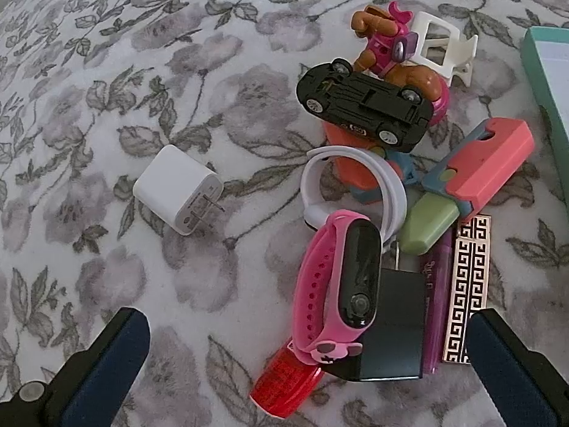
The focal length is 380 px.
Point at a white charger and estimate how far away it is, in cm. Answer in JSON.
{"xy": [179, 186], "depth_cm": 21.5}
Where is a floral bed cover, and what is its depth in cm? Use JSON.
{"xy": [74, 163], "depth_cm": 27.7}
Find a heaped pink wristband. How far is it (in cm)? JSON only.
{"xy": [338, 279], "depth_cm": 13.9}
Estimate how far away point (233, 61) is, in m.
0.284
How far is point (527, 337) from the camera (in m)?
0.169
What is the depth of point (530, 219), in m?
0.194
